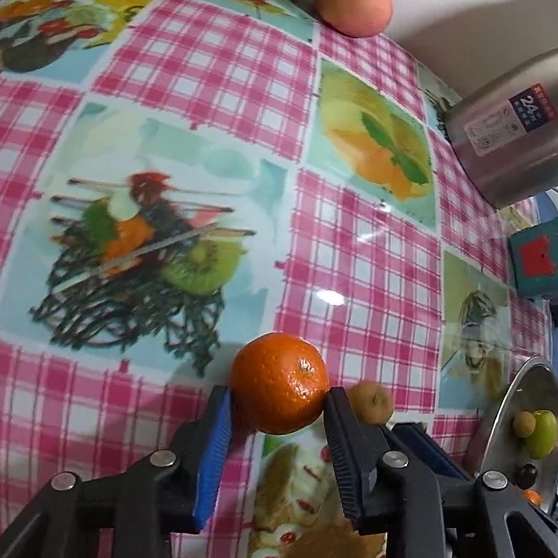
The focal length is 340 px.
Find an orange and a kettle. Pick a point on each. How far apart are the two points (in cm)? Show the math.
Orange: pixel (279, 381), depth ≈ 11.5 cm
Kettle: pixel (538, 151), depth ≈ 20.7 cm
Difference across the image ≈ 28.4 cm
Depth difference = 20.7 − 11.5 = 9.2 cm
Total distance = √(difference across the image² + depth difference²) = √(28.4² + 9.2²) = 29.9 cm
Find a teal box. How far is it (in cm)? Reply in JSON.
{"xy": [550, 257], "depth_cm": 24.2}
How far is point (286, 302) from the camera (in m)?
0.16
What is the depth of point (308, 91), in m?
0.19
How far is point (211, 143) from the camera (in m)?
0.15
